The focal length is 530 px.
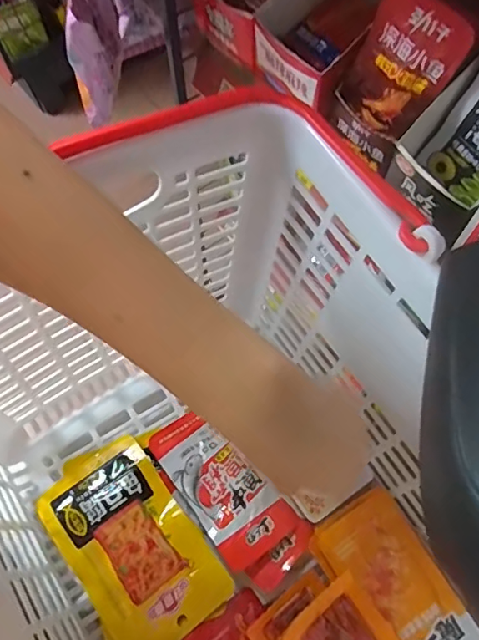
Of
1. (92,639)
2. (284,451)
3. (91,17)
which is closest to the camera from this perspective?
(284,451)

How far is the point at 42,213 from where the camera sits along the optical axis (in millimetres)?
229

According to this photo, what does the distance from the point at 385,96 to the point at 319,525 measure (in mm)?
332

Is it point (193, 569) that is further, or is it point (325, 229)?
point (193, 569)

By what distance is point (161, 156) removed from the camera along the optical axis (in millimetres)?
316

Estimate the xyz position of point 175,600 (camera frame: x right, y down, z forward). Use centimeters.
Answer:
(-4.7, 20.5, 38.4)

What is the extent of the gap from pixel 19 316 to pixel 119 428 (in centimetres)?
14.4

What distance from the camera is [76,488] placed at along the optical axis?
41.6 centimetres

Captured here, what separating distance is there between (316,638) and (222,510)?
0.11 meters

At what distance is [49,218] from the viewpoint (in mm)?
230

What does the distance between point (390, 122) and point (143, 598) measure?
0.40 m

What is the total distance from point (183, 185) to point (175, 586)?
0.29m

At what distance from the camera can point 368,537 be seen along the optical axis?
397 millimetres

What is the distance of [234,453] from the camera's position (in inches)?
17.47

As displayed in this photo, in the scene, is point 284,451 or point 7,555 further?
point 7,555

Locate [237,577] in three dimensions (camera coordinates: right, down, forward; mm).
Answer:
(-1, 195, 396)

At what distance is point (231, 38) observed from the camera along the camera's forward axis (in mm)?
465

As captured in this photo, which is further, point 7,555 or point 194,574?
point 194,574

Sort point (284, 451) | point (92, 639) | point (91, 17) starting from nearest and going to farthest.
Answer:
point (284, 451), point (92, 639), point (91, 17)

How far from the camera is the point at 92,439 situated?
1.458ft

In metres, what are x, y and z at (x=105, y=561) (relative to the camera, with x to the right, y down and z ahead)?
(-0.099, 0.179, 0.390)

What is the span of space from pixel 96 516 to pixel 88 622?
73mm

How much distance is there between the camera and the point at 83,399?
17.88 inches
